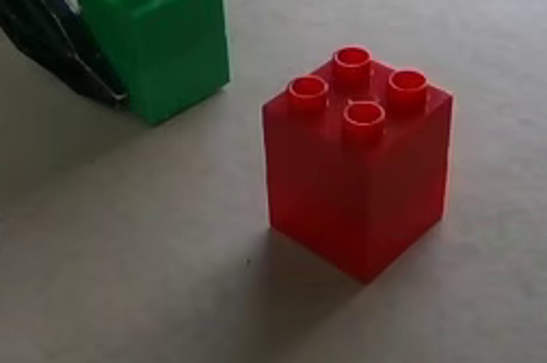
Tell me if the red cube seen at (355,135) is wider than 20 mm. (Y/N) Y
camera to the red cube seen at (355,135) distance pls 176 mm
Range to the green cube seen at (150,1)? 231 mm
